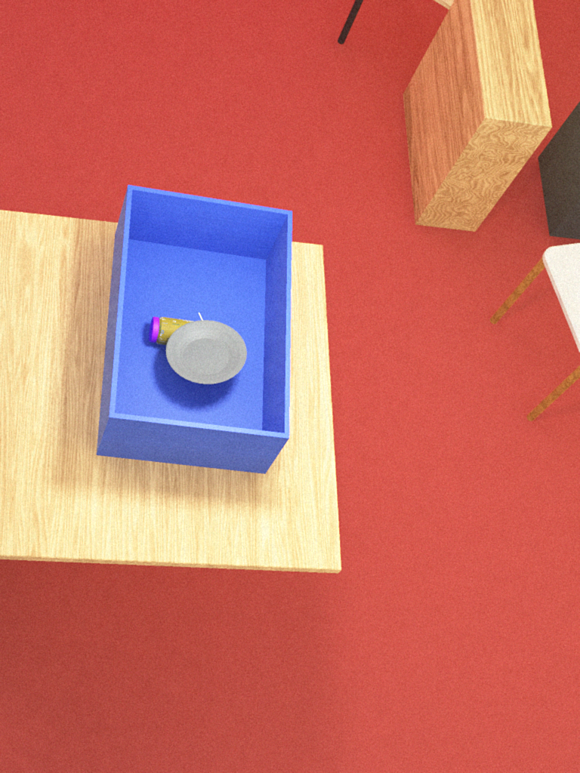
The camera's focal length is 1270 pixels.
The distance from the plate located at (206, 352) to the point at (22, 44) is 6.5 feet.
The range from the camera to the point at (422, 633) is 12.8 feet.
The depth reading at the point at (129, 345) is 10.0 feet.
